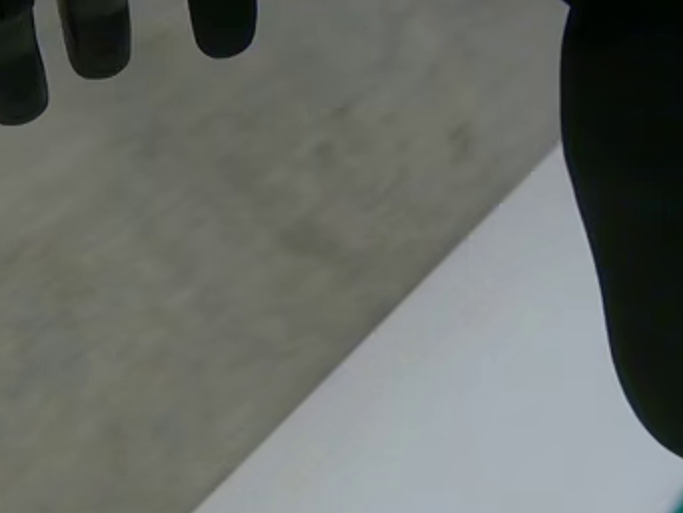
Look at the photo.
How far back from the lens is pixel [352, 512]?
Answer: Somewhere near 45.8 cm.
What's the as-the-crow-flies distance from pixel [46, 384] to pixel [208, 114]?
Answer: About 26.9 cm apart.
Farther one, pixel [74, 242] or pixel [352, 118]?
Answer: Pixel [352, 118] sits farther back.
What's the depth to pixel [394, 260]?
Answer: I'd estimate 74.5 cm.
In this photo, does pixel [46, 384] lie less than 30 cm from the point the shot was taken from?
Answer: No.
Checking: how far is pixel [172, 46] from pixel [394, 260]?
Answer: About 27.5 cm.
